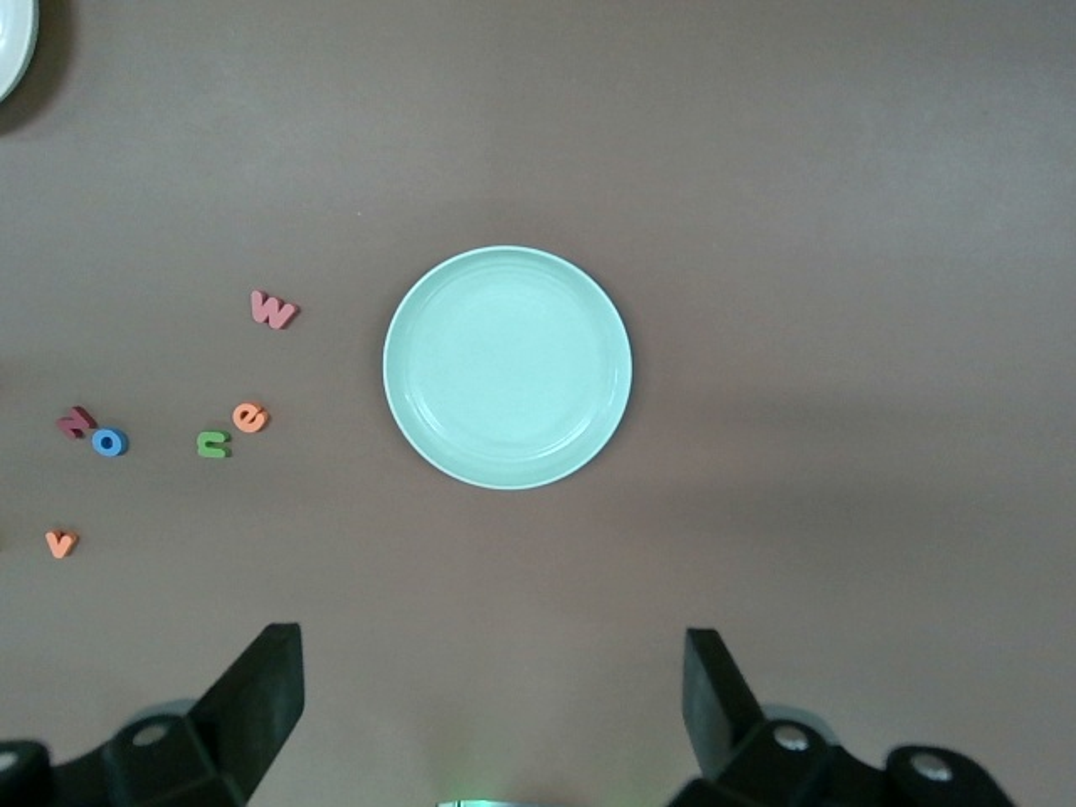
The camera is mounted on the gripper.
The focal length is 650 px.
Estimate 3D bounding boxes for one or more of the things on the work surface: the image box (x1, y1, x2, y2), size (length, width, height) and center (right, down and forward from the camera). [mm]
1. turquoise plate: [383, 245, 632, 489], [194, 194, 21], [-25, -27, 535] mm

